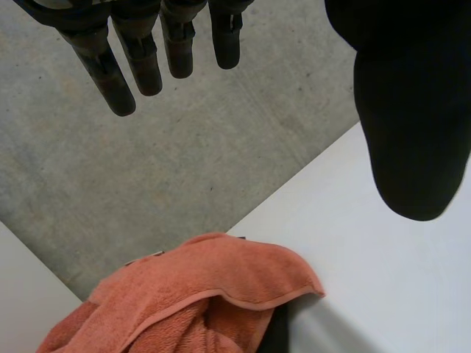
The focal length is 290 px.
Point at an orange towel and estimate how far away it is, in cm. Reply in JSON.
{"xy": [199, 295], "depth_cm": 25.7}
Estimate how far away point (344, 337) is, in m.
0.240
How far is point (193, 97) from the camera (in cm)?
62.6
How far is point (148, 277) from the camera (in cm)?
29.1
